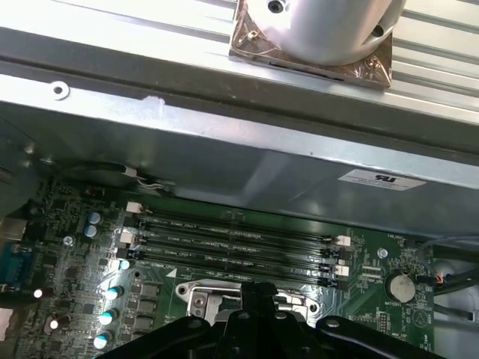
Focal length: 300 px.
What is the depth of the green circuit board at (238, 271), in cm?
21.8
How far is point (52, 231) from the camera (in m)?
0.202
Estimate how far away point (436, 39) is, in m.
0.308
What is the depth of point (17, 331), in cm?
17.6
